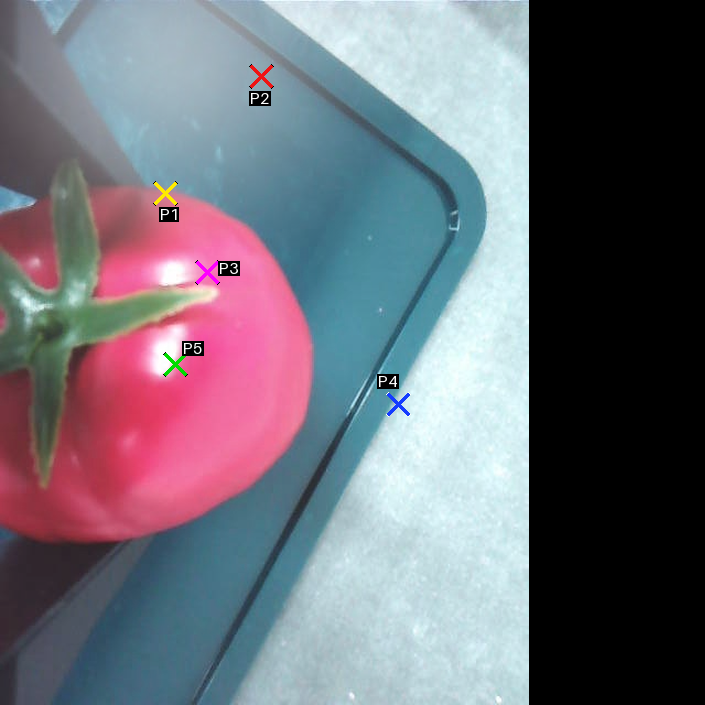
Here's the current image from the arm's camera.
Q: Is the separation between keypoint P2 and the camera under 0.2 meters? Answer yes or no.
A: yes
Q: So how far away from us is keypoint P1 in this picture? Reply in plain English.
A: Keypoint P1 sits about 0.100 meters away.
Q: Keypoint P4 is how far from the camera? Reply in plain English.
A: I'd say 0.178 meters.
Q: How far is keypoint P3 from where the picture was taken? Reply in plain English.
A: Somewhere near 0.088 meters.
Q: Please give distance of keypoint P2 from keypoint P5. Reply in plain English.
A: Approximately 0.128 meters.
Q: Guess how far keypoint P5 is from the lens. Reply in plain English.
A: Close to 0.083 meters.
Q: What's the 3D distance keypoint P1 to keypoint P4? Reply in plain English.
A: Straight line: 0.114 meters.
